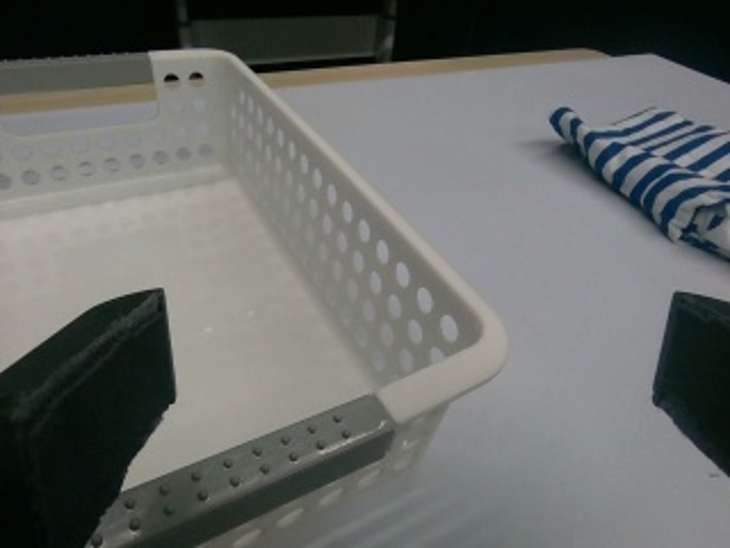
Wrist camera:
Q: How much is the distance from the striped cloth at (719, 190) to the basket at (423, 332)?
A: 9.9 inches.
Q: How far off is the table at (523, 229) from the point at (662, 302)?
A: 3.5 inches.
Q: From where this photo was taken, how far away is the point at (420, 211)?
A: 12.6 inches.
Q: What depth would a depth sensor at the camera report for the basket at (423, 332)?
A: 6.6 inches.
